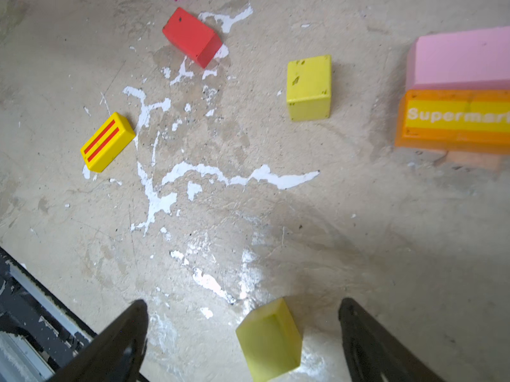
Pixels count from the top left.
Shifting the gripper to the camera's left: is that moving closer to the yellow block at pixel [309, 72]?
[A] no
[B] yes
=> A
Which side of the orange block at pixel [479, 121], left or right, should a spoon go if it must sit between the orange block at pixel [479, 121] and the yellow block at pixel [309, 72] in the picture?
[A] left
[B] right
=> A
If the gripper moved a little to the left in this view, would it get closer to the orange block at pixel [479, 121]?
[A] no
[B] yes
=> A
